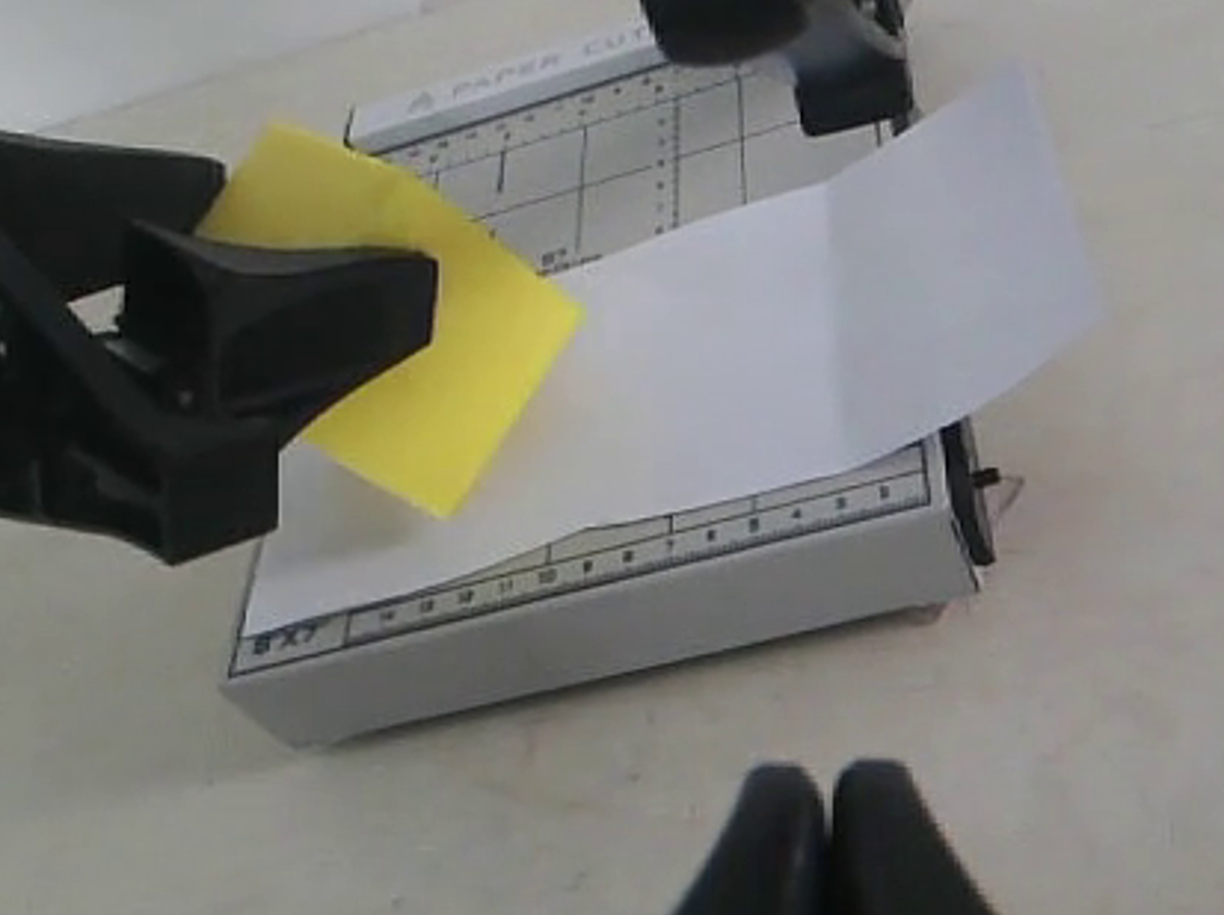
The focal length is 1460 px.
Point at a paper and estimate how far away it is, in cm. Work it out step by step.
Location: (786, 339)
Edges: (256, 578), (1068, 208)
Size in pixels = sqrt((1068 - 256)^2 + (578 - 208)^2) = 892 px
Physical size: about 21.4 cm
Depth = focal length * physical size / size in pixels = 1460 * 21.4 / 892 = 35.0 cm
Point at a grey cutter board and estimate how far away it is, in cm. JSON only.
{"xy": [588, 146], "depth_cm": 44.2}
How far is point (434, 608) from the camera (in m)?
0.337
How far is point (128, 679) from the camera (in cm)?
41.0
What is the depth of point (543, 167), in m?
0.443
